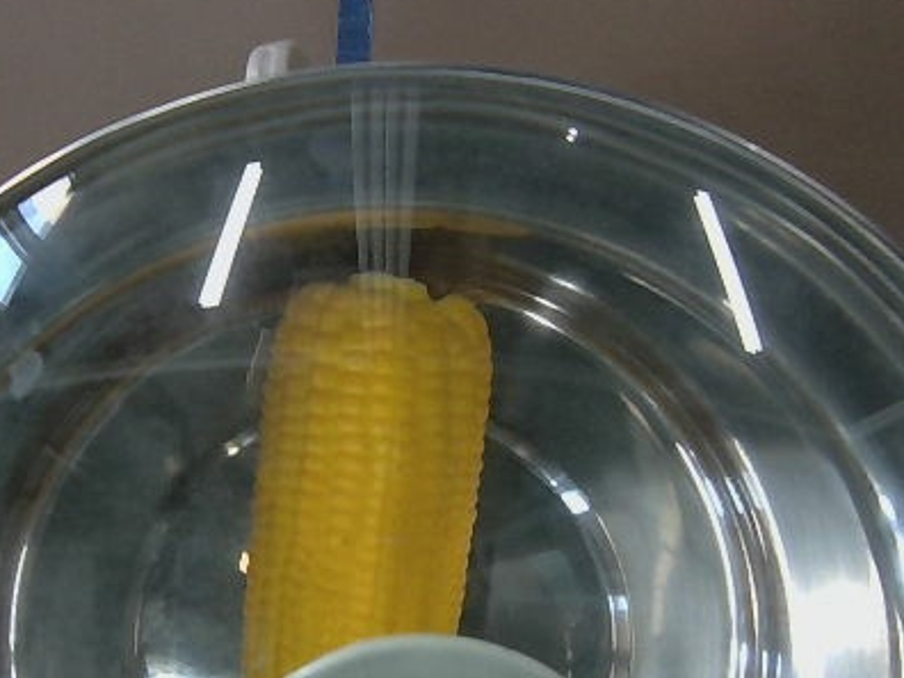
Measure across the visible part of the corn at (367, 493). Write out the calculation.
Physical size ≈ 4.9 cm
Edges: (255, 482), (476, 504)
Size in pixels = √((476 - 255)² + (504 - 482)²) = 222 px
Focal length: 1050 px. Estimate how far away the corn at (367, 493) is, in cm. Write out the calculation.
Distance = focal length · physical size / size in pixels = 1050 · 4.9 / 222 = 23.2 cm
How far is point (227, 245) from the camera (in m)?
0.213
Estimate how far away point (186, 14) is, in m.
0.308
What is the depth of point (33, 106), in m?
0.310
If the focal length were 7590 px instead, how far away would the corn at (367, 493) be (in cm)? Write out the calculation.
Distance = focal length · physical size / size in pixels = 7590 · 4.9 / 222 = 167.5 cm
